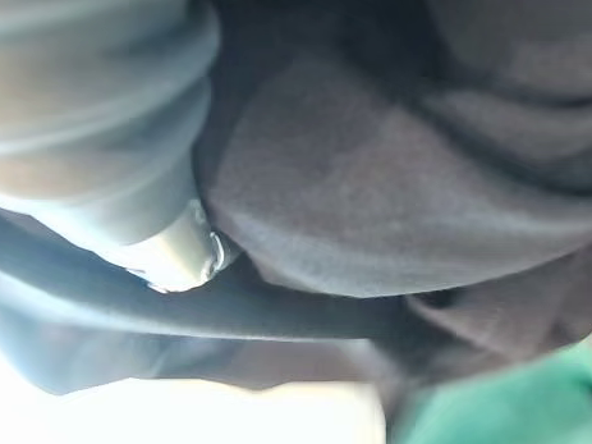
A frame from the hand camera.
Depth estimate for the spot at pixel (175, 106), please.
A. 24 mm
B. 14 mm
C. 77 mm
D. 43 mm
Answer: C. 77 mm
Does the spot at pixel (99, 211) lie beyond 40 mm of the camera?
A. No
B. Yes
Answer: B. Yes
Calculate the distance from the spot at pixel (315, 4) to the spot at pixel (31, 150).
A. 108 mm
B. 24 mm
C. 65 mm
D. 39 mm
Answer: C. 65 mm
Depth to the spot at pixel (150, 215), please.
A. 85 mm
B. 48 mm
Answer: A. 85 mm
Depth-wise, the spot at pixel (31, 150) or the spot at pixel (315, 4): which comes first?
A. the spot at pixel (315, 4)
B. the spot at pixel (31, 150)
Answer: B. the spot at pixel (31, 150)
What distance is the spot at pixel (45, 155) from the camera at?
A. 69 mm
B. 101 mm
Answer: A. 69 mm
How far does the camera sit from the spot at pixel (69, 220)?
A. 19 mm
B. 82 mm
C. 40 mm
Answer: B. 82 mm
